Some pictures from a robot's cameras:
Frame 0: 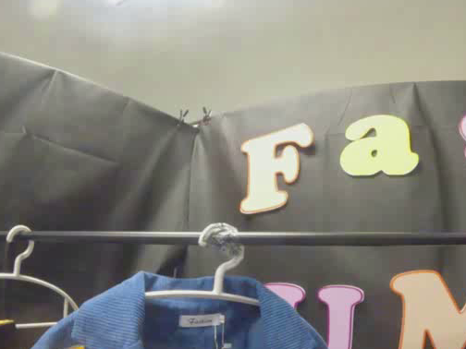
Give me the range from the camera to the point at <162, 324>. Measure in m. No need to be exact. Approx. 0.28 m.
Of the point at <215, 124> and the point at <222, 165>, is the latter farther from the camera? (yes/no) No.
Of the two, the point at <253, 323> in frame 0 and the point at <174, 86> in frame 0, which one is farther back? The point at <174, 86> in frame 0.
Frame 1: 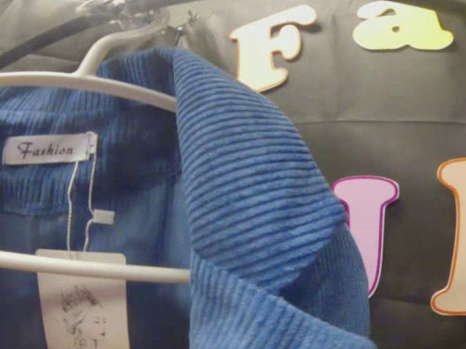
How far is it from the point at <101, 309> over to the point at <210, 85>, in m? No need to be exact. Approx. 0.12 m.
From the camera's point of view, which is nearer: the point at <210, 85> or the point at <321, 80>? The point at <210, 85>.
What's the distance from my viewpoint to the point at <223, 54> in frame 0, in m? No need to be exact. Approx. 1.43 m.
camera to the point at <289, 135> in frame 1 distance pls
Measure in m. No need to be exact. Approx. 0.12 m.
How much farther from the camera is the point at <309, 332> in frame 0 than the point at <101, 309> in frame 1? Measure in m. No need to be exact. 0.19 m.
